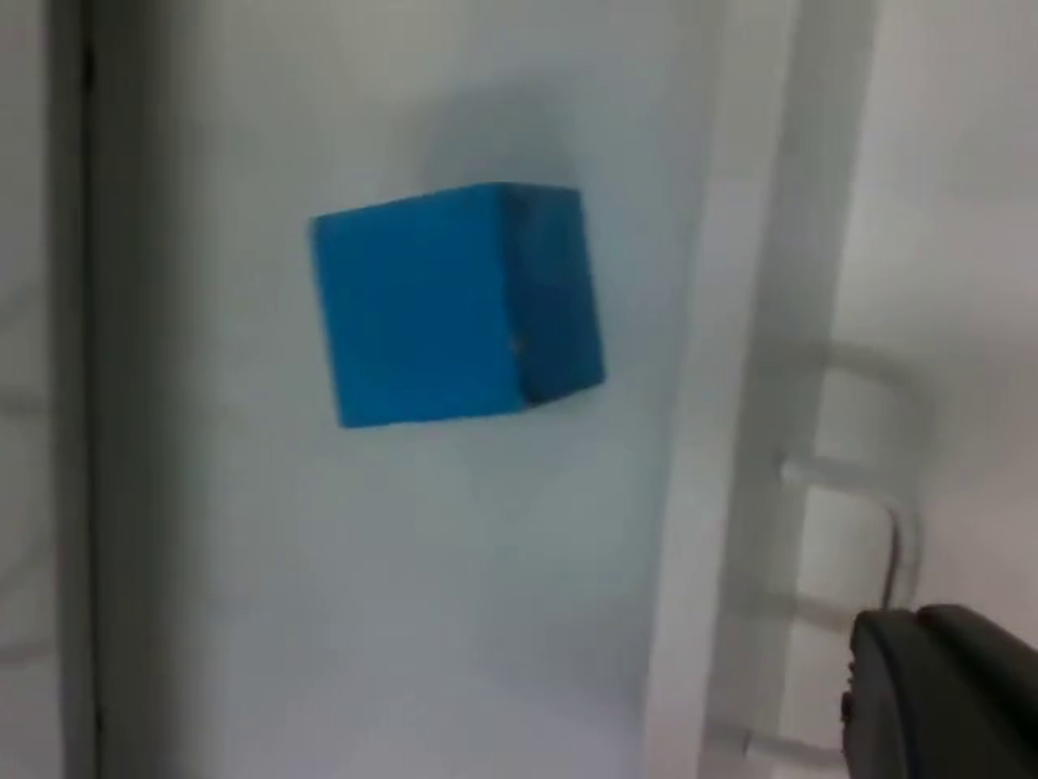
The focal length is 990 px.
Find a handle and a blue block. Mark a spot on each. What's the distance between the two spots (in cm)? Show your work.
Handle: pixel (907, 544), depth ≈ 22.4 cm
Blue block: pixel (456, 299), depth ≈ 22.2 cm
Offset in the image plane ≈ 11.5 cm
Depth offset = 22.4 - 22.2 = 0.2 cm
Total distance = √(offset in the image plane² + depth offset²) = √(11.5² + 0.2²) = 11.5 cm
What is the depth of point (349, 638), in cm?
32.3
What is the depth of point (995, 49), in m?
0.204
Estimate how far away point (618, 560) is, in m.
0.263
